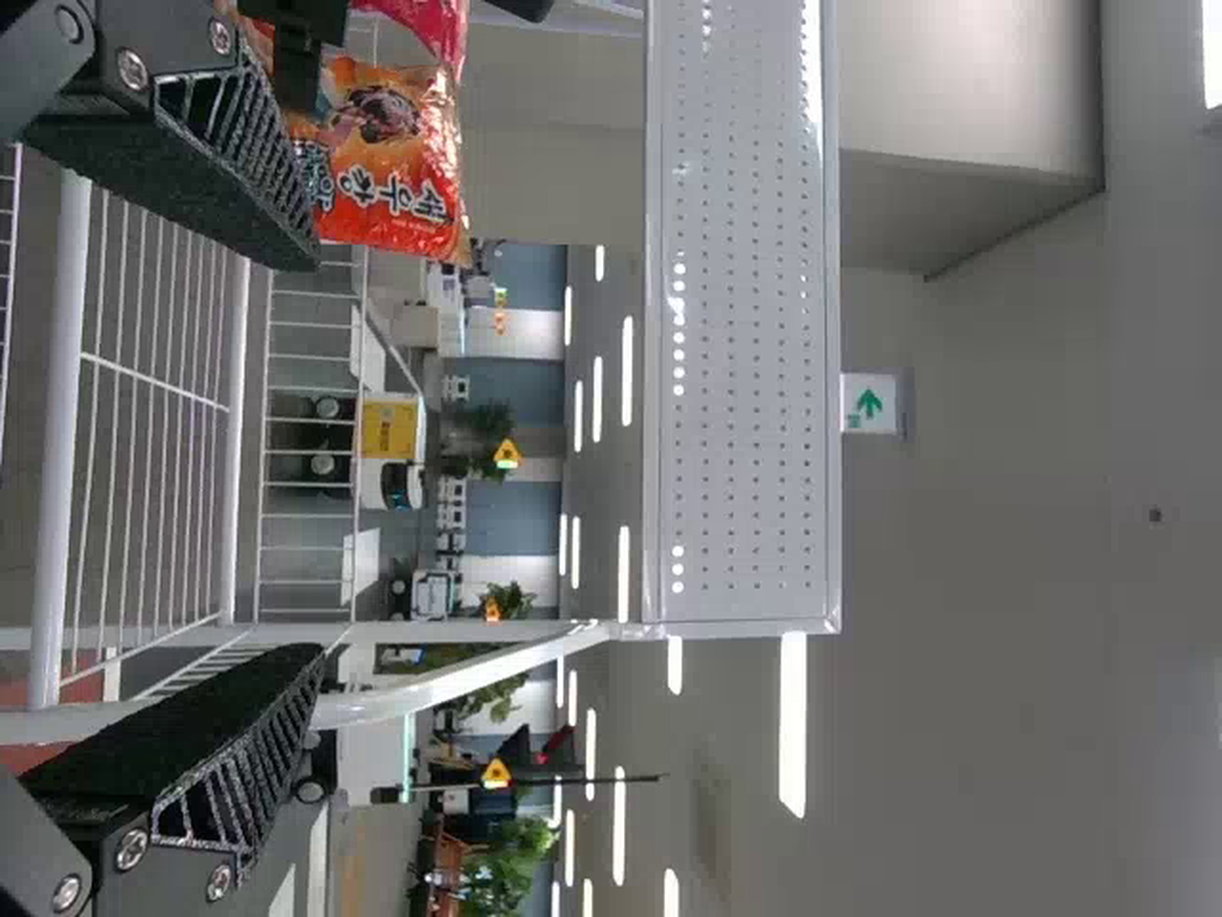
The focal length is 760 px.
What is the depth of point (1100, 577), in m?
1.859
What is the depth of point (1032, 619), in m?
2.092
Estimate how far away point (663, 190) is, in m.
0.692
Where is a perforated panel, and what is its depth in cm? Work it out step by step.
Position in the image: (743, 342)
Endpoints: (646, 322), (839, 322)
Span in the image = 839 - 646 = 193 px
Actual span ≈ 18.9 cm
Depth = focal length * actual span / span in the image = 760 * 18.9 / 193 = 74.4 cm
